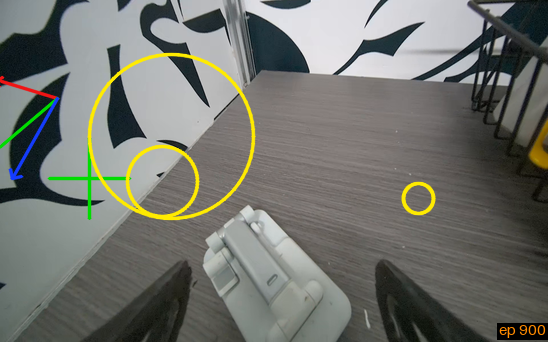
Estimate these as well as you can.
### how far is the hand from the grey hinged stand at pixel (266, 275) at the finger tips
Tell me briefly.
About 49 millimeters from the grey hinged stand at pixel (266, 275).

